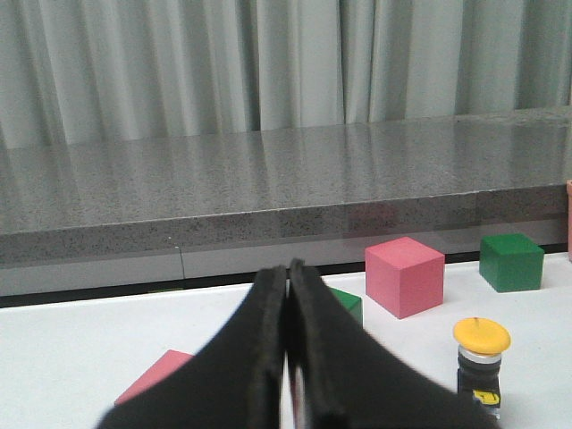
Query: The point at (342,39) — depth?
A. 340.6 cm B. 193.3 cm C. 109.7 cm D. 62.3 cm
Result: C. 109.7 cm
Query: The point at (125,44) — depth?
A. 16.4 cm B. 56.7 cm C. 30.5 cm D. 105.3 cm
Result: D. 105.3 cm
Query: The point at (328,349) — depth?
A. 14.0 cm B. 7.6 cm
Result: B. 7.6 cm
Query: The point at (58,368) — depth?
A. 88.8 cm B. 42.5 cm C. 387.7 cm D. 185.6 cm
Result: B. 42.5 cm
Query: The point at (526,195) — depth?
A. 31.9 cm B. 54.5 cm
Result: B. 54.5 cm
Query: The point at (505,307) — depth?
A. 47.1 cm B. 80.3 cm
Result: A. 47.1 cm
